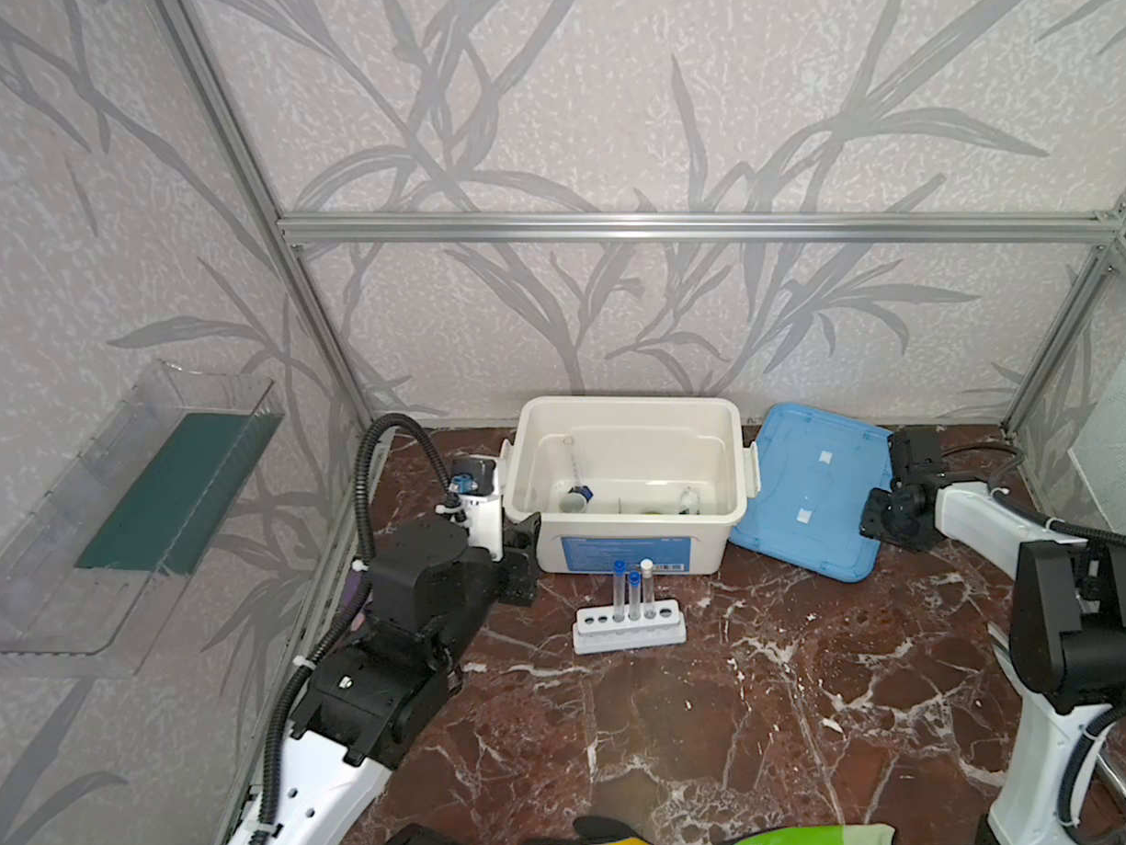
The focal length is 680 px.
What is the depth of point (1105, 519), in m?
0.862
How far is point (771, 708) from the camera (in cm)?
91.1
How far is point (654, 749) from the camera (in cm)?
87.6
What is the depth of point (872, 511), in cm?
95.8
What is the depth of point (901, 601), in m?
1.017
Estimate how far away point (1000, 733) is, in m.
0.890
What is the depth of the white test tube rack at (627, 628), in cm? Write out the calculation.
Physical span ~ 16.0 cm
Edges: (570, 632), (684, 624)
Span in the image = sqrt((684 - 570)**2 + (632 - 624)**2) = 114 px
Distance = focal length * physical span / span in the image = 680 * 16.0 / 114 = 95.4 cm
